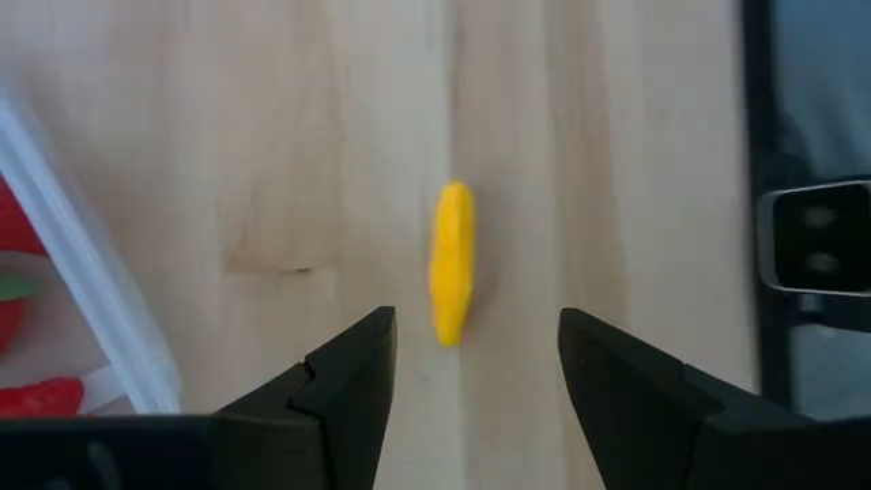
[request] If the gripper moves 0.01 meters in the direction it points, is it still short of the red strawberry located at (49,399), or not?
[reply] yes
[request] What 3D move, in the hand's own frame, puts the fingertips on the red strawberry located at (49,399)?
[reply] 14.0 centimeters left, 4.1 centimeters down, 2.2 centimeters forward
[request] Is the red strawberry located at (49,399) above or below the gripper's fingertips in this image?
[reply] below
